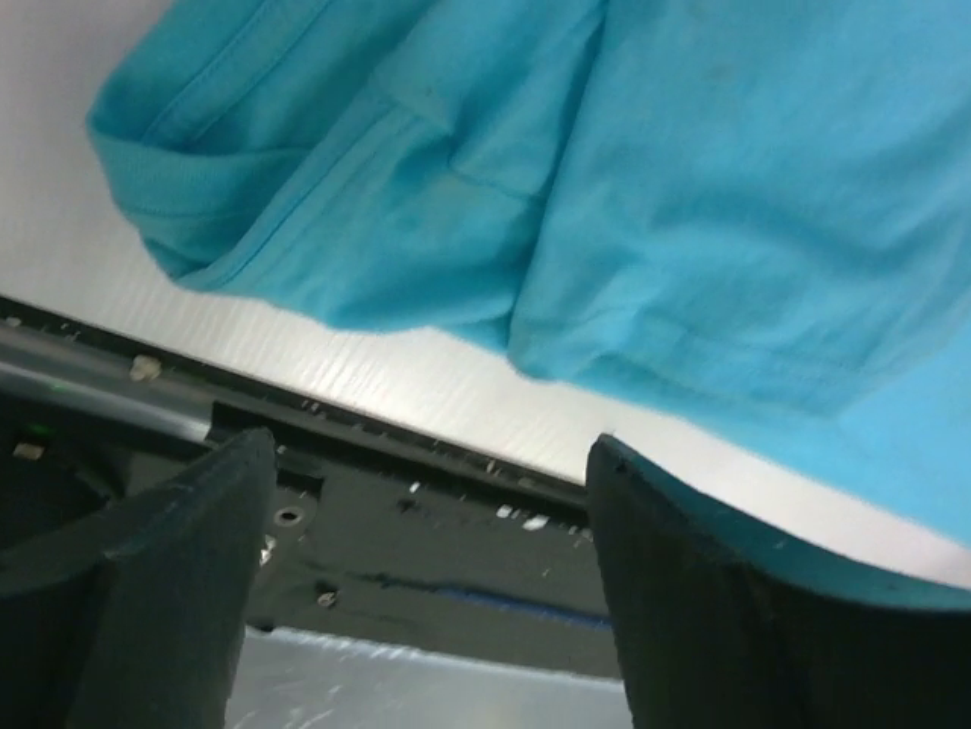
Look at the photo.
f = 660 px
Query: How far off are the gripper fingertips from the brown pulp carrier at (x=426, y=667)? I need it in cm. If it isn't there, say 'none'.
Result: none
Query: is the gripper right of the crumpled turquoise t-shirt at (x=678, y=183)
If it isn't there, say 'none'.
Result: No
